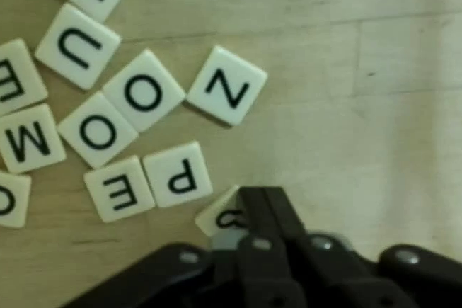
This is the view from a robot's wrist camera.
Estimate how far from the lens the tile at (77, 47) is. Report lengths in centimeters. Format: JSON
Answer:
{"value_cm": 14.9}
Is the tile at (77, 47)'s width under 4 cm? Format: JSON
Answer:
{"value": true}
